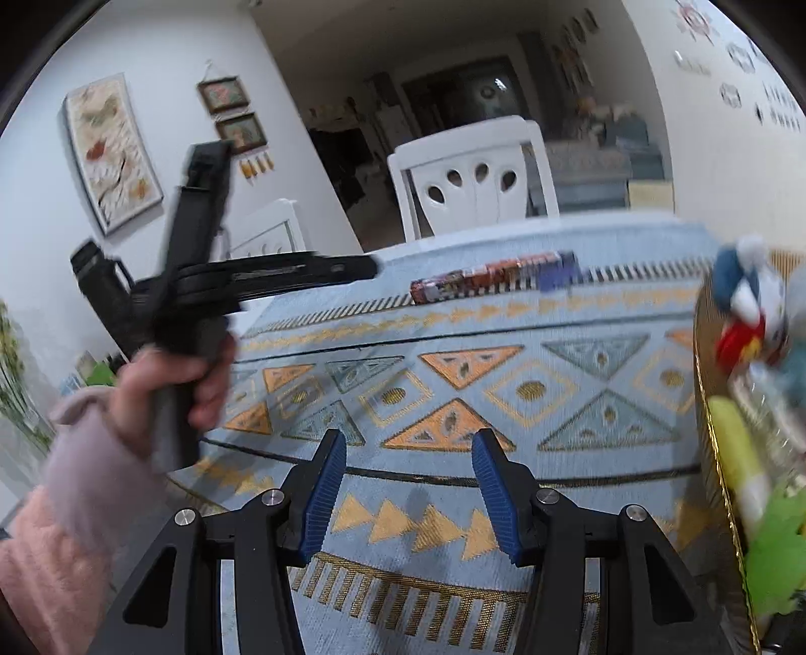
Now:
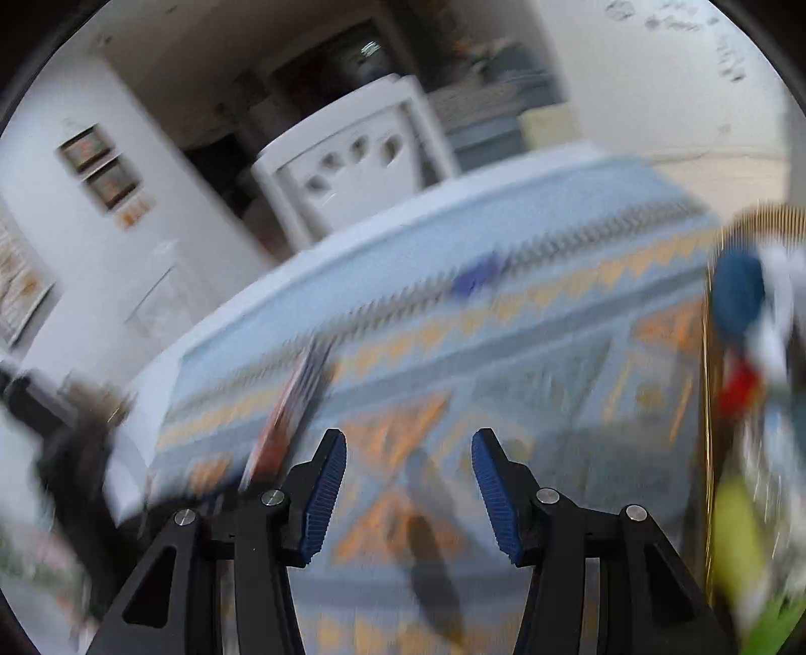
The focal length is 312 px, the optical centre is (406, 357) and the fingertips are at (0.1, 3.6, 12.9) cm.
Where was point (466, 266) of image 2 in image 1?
[549, 271]
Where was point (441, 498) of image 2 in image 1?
[496, 414]
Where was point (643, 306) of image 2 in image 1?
[677, 322]
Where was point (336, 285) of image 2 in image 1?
[439, 265]
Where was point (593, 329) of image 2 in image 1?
[636, 328]
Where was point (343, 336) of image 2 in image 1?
[440, 298]
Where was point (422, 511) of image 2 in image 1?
[478, 420]
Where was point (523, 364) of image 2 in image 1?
[580, 339]
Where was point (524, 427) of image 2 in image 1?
[571, 379]
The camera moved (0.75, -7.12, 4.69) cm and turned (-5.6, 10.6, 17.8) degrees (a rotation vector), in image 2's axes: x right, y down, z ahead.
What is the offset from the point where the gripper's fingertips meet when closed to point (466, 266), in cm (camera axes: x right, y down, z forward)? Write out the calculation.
In image 1: (549, 271)
Lens distortion: too large to triangulate
Depth by eye: about 24.2 cm
Right of the camera: about 4.8 cm
Down from the camera: about -7.4 cm
Offset = (right, down, depth) - fingertips = (4.8, -7.4, 24.2) - (0.1, 3.6, 12.9) = (4.7, -11.0, 11.3) cm
Between the fingers? no
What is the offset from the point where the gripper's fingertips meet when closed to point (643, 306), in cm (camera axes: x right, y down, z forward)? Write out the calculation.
In image 1: (677, 322)
Lens distortion: too large to triangulate
Depth by eye: about 15.3 cm
Right of the camera: about 14.9 cm
Down from the camera: about -3.2 cm
Offset = (right, down, depth) - fingertips = (14.9, -3.2, 15.3) - (0.1, 3.6, 12.9) = (14.8, -6.8, 2.4) cm
Between the fingers? no
